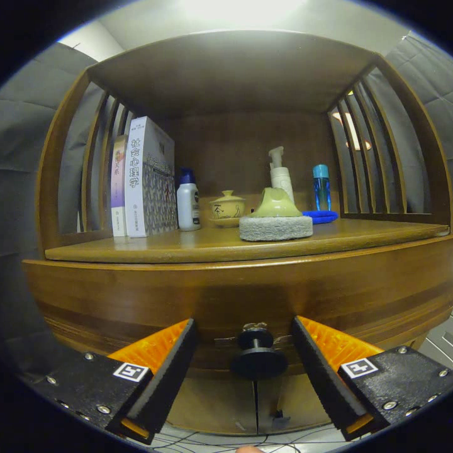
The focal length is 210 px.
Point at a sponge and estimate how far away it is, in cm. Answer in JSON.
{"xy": [262, 228], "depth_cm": 18.3}
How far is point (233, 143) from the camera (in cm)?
49.3
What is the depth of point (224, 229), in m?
0.375
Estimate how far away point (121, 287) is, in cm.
14.7
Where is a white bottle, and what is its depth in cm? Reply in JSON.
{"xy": [186, 192], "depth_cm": 36.9}
